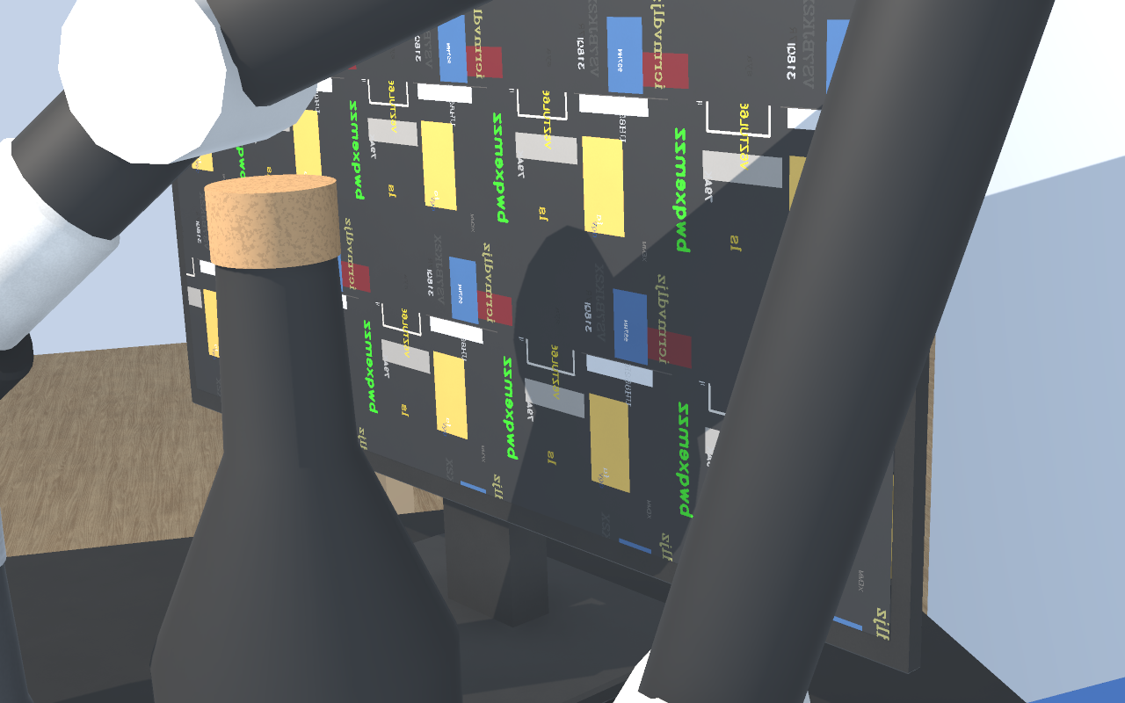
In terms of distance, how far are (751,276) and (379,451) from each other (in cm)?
30.3

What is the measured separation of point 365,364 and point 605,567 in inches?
7.47

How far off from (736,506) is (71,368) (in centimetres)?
418.0

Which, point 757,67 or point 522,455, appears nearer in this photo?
point 757,67

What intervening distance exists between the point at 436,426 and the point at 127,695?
203mm

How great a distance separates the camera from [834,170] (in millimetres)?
425

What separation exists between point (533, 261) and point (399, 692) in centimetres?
38.7

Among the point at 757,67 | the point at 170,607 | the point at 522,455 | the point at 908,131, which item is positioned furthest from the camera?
the point at 522,455

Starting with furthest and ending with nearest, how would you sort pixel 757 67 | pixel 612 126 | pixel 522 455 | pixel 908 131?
pixel 522 455 → pixel 612 126 → pixel 757 67 → pixel 908 131

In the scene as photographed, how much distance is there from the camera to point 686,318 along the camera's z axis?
0.66m

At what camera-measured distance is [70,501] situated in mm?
3292

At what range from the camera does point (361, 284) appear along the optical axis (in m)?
0.84

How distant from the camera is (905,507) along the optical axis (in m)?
0.59

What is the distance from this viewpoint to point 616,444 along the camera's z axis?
2.320 ft

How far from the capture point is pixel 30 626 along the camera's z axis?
85.5 cm

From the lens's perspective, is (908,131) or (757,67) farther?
(757,67)

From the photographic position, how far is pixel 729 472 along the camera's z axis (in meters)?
0.46

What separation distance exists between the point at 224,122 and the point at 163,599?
16.71 inches

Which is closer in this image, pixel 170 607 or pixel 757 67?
pixel 170 607

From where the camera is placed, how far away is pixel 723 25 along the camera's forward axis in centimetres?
61.2

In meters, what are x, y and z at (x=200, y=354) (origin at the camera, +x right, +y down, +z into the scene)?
(-0.231, 0.002, 0.990)

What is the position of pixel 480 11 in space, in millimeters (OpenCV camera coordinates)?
(-38, -158, 721)

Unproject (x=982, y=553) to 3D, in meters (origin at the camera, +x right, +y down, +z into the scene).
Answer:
(0.282, 0.135, 1.042)
